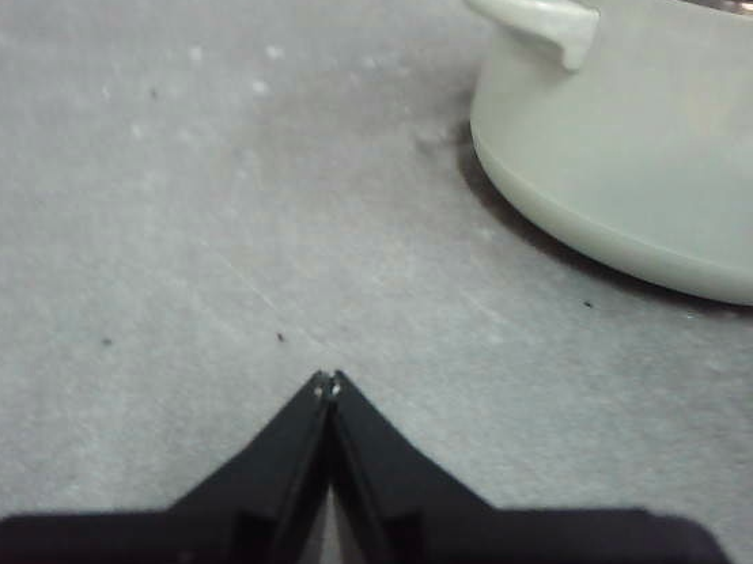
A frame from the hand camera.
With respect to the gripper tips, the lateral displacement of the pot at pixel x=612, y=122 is 12cm right.
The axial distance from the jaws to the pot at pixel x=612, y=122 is 16cm.
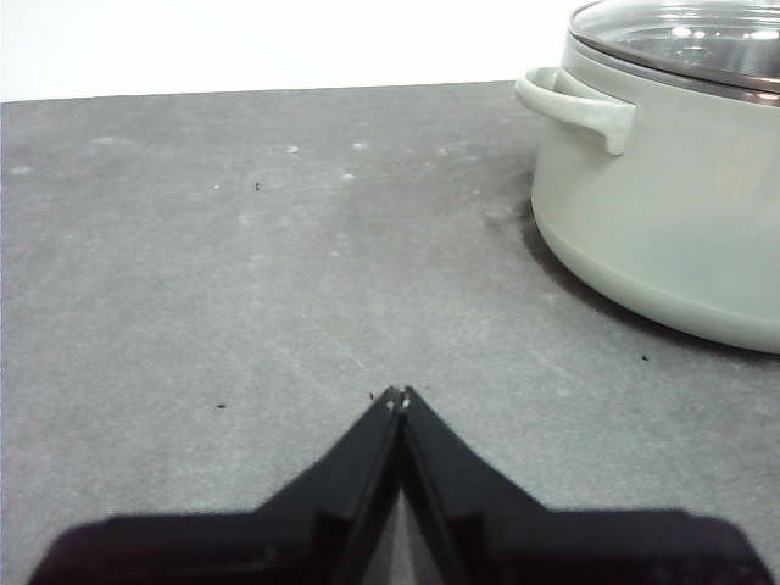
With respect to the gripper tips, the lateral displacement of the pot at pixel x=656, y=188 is 12cm right.
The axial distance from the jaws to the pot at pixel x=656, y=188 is 16cm.
